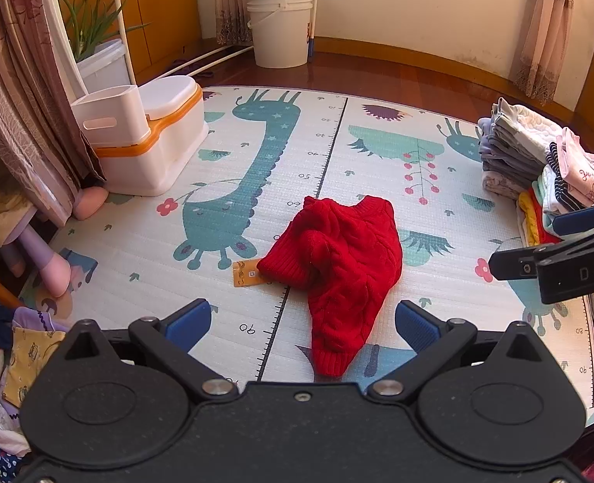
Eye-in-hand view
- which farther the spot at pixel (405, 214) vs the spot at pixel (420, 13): The spot at pixel (420, 13).
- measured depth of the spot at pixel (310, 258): 49.0 centimeters.
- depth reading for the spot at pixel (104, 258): 57.4 centimeters.
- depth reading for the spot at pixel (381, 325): 47.8 centimeters.
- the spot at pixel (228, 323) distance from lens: 48.7 centimeters.
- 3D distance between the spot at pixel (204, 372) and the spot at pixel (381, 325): 46.0 centimeters.
